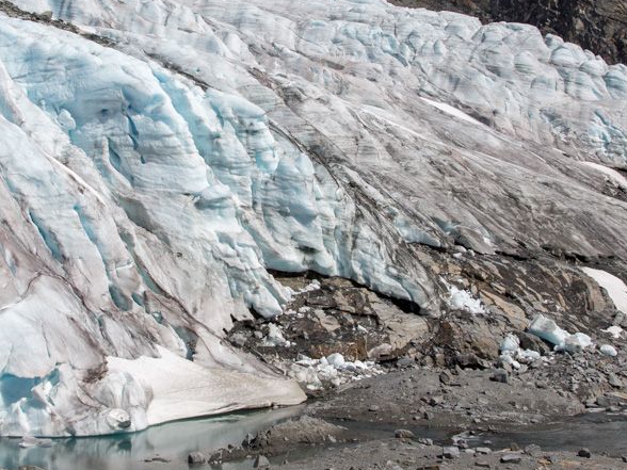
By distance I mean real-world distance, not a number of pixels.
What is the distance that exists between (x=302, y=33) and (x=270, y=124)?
24.5 m

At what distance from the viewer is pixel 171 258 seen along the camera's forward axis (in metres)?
24.4

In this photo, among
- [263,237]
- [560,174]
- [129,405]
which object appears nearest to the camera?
[129,405]

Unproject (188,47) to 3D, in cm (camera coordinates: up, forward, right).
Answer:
(781, 3674, -521)

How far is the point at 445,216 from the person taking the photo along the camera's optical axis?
104ft

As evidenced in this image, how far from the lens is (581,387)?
23038mm

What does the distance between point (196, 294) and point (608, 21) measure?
61.4m

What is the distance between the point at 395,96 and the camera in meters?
43.9

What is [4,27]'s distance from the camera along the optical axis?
27928mm

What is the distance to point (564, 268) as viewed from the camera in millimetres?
30150

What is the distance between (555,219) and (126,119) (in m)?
16.4

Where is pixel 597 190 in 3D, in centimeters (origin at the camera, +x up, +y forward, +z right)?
(205, 4119, 1266)

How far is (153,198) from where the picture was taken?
83.2 feet

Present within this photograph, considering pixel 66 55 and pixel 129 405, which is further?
pixel 66 55

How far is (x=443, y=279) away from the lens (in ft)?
91.5

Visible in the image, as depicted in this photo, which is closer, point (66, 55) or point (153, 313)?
point (153, 313)

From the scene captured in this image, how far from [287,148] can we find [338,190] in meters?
2.05

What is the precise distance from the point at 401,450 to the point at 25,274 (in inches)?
363

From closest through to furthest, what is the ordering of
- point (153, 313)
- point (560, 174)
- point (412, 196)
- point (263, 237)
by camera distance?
point (153, 313)
point (263, 237)
point (412, 196)
point (560, 174)

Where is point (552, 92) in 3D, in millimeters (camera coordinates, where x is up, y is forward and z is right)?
(8103, 51424, 13469)

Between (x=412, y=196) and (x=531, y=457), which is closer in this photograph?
(x=531, y=457)

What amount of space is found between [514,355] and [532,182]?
40.3 feet

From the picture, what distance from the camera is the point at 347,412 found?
68.3ft
